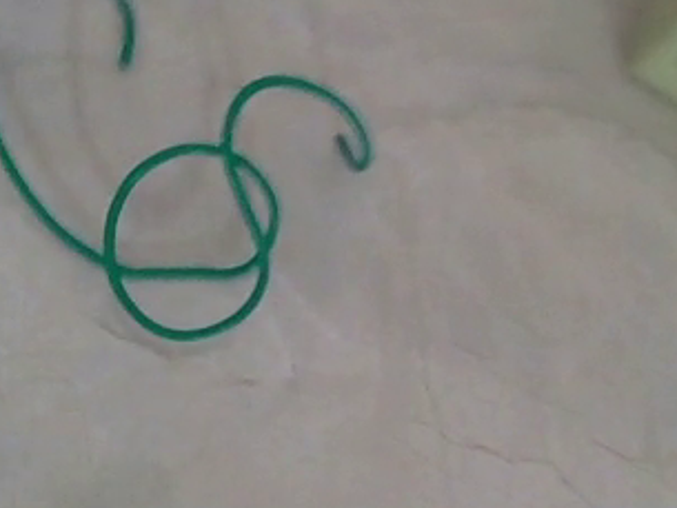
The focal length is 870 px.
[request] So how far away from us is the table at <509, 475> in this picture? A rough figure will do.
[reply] 25 cm.
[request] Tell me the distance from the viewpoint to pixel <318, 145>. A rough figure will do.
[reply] 27 cm.
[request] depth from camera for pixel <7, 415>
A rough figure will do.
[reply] 23 cm.
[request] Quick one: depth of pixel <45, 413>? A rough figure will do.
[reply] 23 cm.
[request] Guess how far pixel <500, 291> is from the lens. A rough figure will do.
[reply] 27 cm.
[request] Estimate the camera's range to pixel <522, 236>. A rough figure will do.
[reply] 27 cm.
